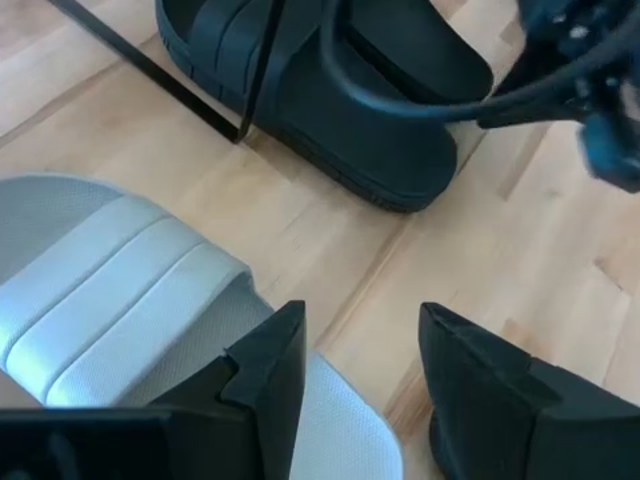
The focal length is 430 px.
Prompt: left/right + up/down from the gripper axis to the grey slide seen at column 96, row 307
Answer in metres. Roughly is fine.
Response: 0.11 to the left, then 0.03 down

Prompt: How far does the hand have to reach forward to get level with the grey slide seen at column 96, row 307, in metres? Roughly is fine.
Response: 0.06

